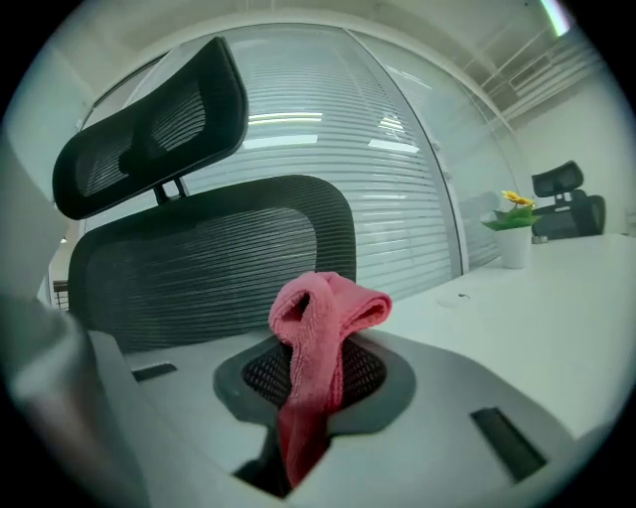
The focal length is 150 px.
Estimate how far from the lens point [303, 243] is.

6.5 inches

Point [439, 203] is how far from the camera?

12.3 inches

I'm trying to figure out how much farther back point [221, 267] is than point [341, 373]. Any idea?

3.0 inches

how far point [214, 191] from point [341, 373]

9.2 inches

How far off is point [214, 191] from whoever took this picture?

6.6 inches

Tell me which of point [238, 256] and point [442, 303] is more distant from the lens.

point [442, 303]

